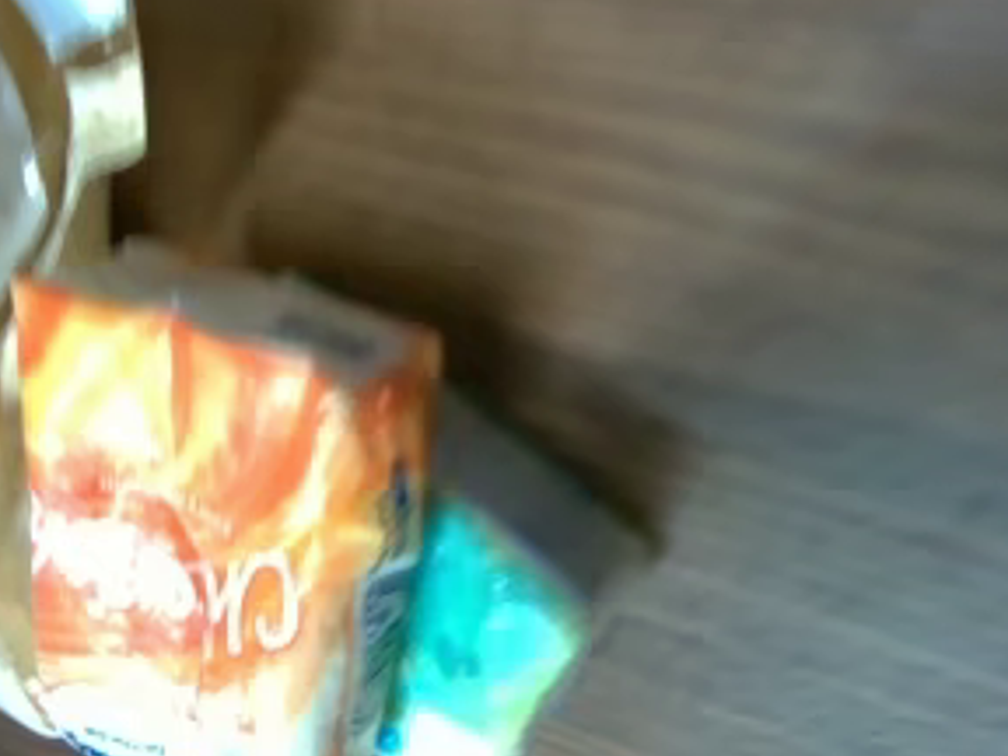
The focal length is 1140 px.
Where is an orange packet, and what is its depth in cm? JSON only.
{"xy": [225, 397], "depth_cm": 13.8}
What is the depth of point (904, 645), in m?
0.16
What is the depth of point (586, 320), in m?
0.16
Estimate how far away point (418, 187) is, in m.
0.17
